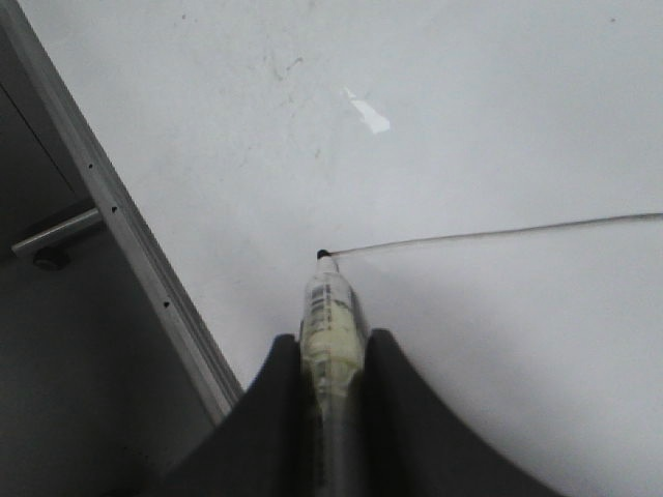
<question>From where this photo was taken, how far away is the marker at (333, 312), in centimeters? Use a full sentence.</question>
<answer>The marker at (333, 312) lies at roughly 11.0 centimeters from the camera.</answer>
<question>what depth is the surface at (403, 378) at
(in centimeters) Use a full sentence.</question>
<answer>In camera coordinates, the surface at (403, 378) has a depth of 9.2 centimeters.</answer>
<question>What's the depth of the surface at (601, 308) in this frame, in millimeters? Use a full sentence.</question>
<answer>From where the picture was taken, the surface at (601, 308) is about 124 millimeters away.</answer>
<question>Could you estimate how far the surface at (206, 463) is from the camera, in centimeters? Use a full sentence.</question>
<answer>In this image, the depth of the surface at (206, 463) is roughly 6.9 centimeters.</answer>
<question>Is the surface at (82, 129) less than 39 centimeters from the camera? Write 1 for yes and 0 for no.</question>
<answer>1</answer>
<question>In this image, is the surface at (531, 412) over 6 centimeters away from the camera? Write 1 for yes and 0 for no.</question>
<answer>1</answer>
